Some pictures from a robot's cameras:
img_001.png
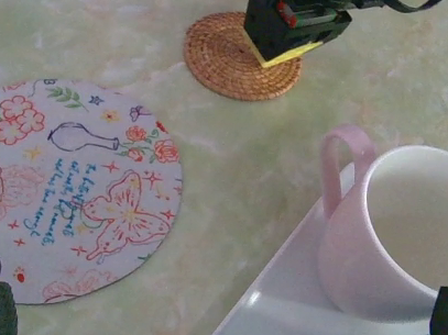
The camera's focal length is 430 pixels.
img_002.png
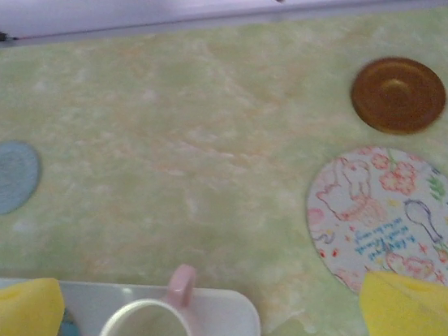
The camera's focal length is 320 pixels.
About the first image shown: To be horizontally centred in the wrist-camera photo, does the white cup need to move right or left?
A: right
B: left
B
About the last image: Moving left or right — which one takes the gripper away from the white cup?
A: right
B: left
A
